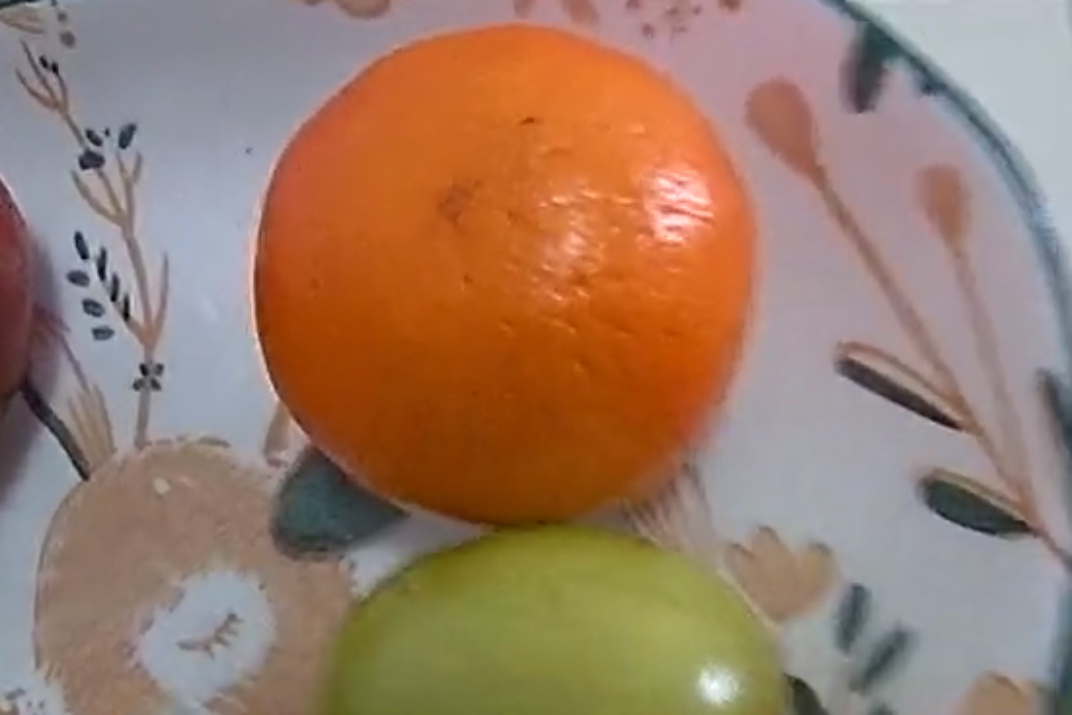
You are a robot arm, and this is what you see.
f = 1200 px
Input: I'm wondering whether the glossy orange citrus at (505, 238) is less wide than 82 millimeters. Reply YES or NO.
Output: YES.
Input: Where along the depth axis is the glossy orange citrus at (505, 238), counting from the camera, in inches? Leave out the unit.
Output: 5.0
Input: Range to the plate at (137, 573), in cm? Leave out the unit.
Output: 18.6
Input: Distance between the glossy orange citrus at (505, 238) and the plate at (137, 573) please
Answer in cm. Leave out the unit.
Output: 9.9
